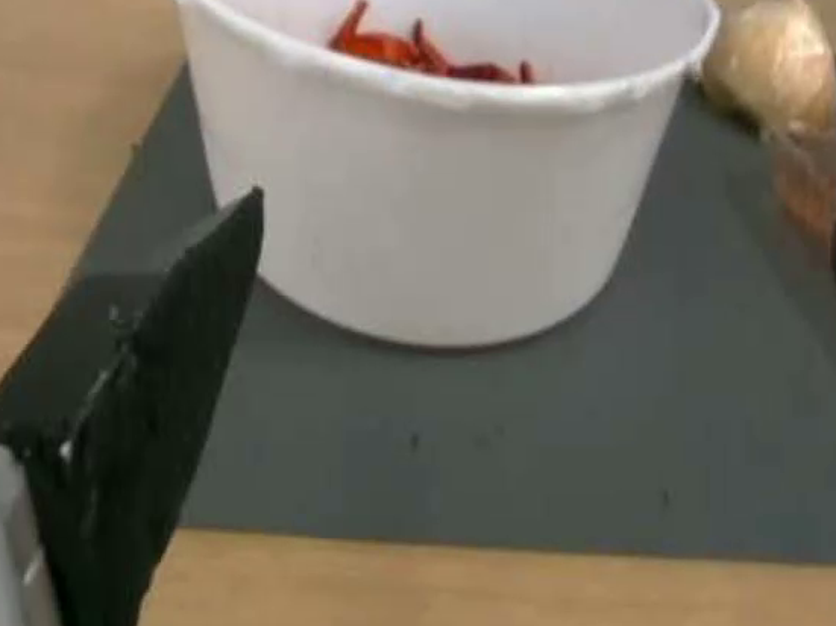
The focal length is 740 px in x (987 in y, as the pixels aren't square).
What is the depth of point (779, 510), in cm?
25.2
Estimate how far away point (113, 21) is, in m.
0.427
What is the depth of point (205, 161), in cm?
33.4
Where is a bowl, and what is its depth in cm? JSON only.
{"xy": [451, 214], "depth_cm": 23.7}
